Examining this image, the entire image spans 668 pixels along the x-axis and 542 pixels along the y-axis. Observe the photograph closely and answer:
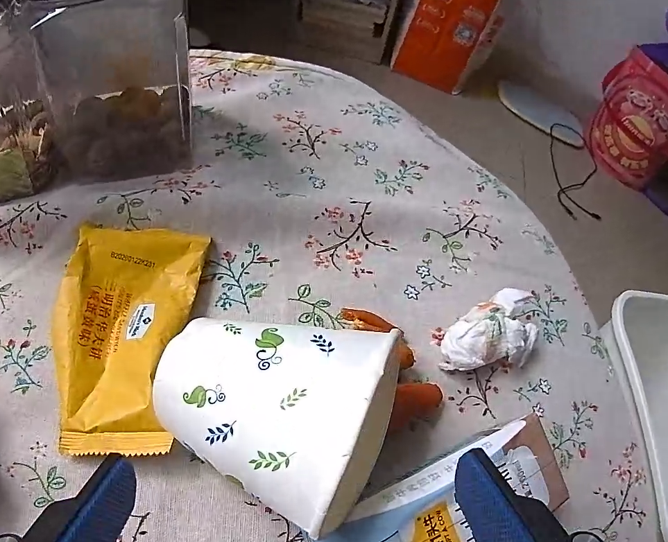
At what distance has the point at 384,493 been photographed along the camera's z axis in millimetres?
149

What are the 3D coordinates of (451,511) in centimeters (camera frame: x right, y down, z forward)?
(4.9, 9.4, 14.7)

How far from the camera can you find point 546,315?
0.26 meters

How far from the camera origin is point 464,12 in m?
0.82

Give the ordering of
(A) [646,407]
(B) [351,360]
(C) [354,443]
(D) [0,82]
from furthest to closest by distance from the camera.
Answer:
1. (A) [646,407]
2. (D) [0,82]
3. (B) [351,360]
4. (C) [354,443]

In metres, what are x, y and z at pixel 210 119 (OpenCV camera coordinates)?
(-0.092, -0.120, 0.307)

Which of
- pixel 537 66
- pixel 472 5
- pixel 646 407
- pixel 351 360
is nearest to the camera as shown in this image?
pixel 351 360

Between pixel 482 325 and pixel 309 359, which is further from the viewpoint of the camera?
pixel 482 325

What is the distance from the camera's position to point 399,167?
0.32m

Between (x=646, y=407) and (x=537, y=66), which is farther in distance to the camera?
(x=537, y=66)

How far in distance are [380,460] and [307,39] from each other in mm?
1060

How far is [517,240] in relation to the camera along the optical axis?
11.46 inches

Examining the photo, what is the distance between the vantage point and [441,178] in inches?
12.56

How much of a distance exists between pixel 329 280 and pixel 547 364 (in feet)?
0.47

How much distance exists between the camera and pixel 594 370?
244 millimetres

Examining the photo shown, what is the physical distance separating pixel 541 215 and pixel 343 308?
683 mm

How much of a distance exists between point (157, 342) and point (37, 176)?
16.5cm

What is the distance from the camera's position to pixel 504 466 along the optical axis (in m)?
0.16

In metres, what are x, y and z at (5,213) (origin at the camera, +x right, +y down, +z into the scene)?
(-0.196, -0.045, 0.202)

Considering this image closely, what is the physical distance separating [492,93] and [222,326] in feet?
3.71

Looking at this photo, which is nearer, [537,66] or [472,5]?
[472,5]

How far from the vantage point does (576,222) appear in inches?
31.08

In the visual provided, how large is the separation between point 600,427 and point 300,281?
20.9 cm
